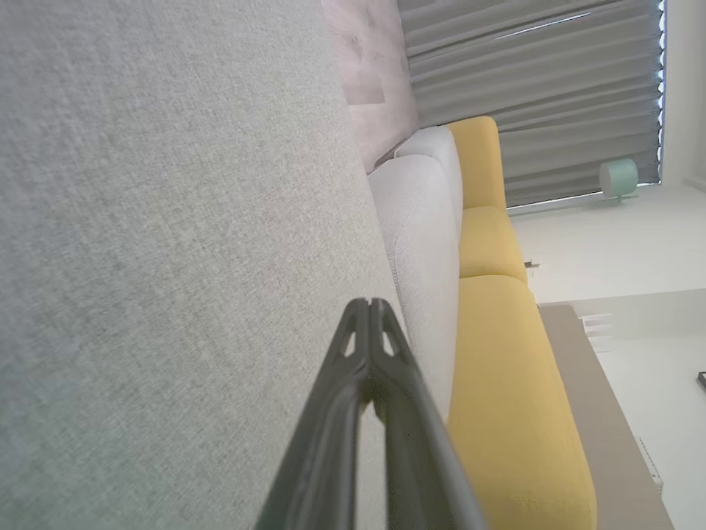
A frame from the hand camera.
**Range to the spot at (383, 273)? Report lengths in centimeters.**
Maybe 38.6 centimeters.

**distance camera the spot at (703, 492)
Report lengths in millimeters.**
It's roughly 1077 millimeters from the lens.

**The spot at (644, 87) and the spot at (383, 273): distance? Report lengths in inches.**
Straight line: 152.4 inches.

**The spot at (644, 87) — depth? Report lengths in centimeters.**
The depth is 295.2 centimeters.

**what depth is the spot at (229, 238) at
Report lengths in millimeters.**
Depth: 170 millimeters.

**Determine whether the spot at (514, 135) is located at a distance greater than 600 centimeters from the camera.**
No

